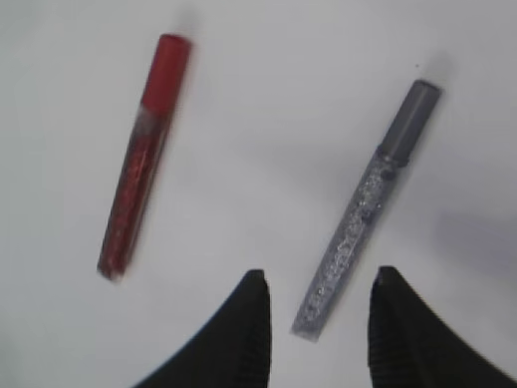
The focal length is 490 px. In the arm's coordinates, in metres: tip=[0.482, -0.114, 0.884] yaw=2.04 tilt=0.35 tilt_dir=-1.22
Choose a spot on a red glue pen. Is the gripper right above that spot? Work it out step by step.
Red glue pen: pixel (144, 155)
Spot straight below the gripper: (384, 169)
Error right in the image ≈ -0.112 m
Error up in the image ≈ -0.006 m (as if seen from straight overhead; perspective puts the point's pixel above the landing spot)
Image right, in the arm's axes = (cos(yaw), sin(yaw)) = (cos(2.04), sin(2.04)) = (-0.452, 0.892)
Image up, in the arm's axes = (-sin(yaw), cos(yaw)) = (-0.892, -0.452)
Move = error right * image right + error up * image up = -0.112 * (-0.452, 0.892) + (-0.006) * (-0.892, -0.452) = (0.056, -0.097) m
New position = tip + move = (0.482, -0.114) + (0.056, -0.097) = (0.538, -0.211) m
Distance to move = sqrt(0.056^2 + (-0.097)^2) = 0.112 m
Lined up (within 0.02 m)? 0.112 >= 0.02, so no
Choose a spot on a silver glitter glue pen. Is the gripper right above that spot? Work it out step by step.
Silver glitter glue pen: pixel (369, 203)
Spot straight below the gripper: (384, 169)
Error right in the image ≈ -0.005 m
Error up in the image ≈ -0.015 m
Image right, in the arm's axes = (cos(yaw), sin(yaw)) = (cos(2.04), sin(2.04)) = (-0.452, 0.892)
Image up, in the arm's axes = (-sin(yaw), cos(yaw)) = (-0.892, -0.452)
Move = error right * image right + error up * image up = -0.005 * (-0.452, 0.892) + (-0.015) * (-0.892, -0.452) = (0.016, 0.002) m
New position = tip + move = (0.482, -0.114) + (0.016, 0.002) = (0.498, -0.112) m
Distance to move = sqrt(0.016^2 + 0.002^2) = 0.016 m
Lined up (within 0.02 m)? 0.016 < 0.02, so yes
